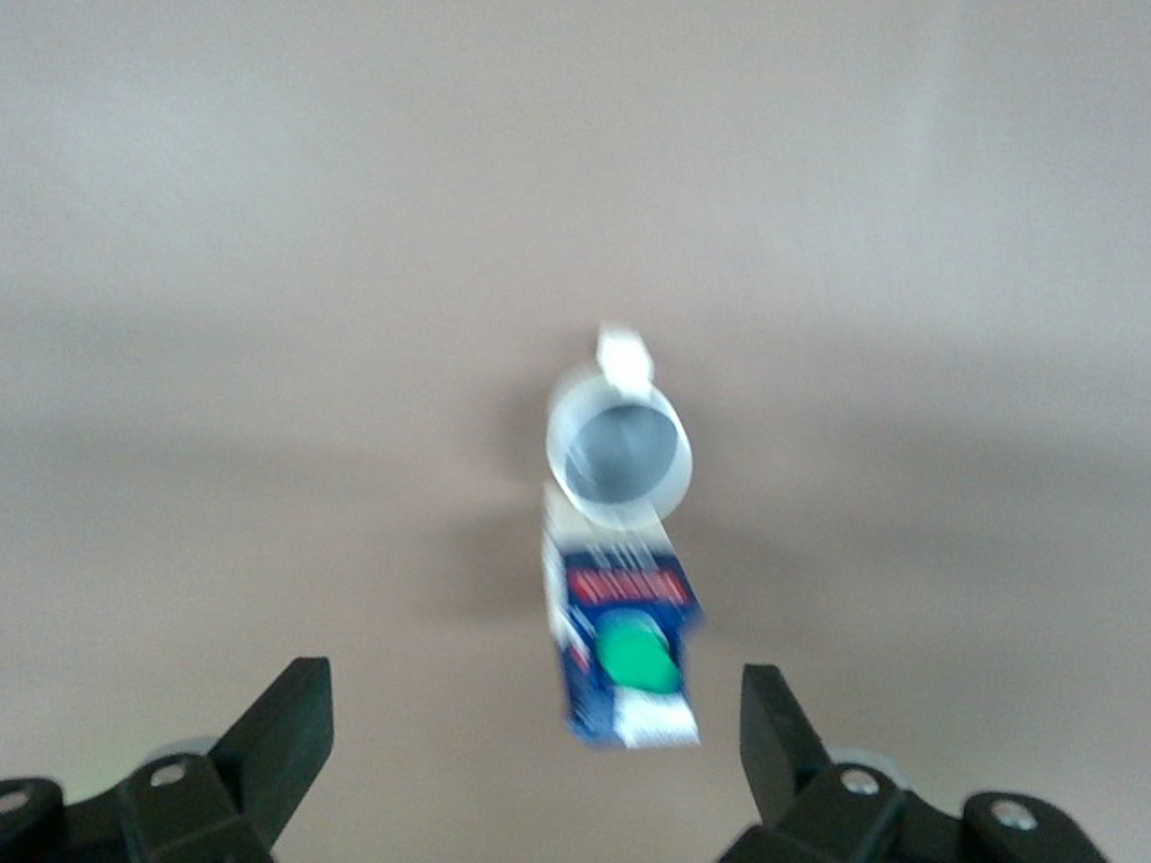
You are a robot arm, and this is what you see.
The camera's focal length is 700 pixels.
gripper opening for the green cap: 0.038m
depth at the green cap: 0.330m
